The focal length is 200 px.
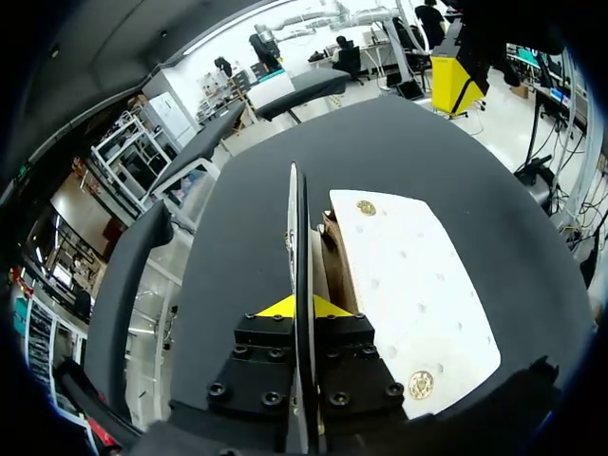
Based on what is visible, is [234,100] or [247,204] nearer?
[247,204]

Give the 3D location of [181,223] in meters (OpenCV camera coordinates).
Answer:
(-0.734, -0.014, 1.057)

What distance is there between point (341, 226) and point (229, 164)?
2.186 ft

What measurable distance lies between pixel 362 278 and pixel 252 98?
5.084 feet

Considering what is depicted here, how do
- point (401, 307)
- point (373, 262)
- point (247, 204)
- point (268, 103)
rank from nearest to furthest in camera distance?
1. point (401, 307)
2. point (373, 262)
3. point (247, 204)
4. point (268, 103)

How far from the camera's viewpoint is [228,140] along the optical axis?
4.450 metres

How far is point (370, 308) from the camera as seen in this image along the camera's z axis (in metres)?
0.110

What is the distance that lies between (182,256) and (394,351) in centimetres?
236.5

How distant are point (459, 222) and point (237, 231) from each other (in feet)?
1.301

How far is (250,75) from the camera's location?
365.1 cm

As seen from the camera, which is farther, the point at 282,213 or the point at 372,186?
the point at 282,213

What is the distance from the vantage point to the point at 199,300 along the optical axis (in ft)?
1.070

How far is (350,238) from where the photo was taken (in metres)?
0.145

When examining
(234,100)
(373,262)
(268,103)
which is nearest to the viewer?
(373,262)

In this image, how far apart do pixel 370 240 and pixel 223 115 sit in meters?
2.658

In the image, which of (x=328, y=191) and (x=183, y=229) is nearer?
(x=328, y=191)

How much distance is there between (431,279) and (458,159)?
293mm

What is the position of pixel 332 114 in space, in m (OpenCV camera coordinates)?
(0.098, -0.385, 0.615)

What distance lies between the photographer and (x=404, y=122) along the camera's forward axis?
0.417 m

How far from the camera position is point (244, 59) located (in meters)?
3.445

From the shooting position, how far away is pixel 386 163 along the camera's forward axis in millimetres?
345

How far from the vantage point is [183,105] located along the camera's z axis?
151.72 inches

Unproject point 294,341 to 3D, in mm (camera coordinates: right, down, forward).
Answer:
(-4, 49, 76)
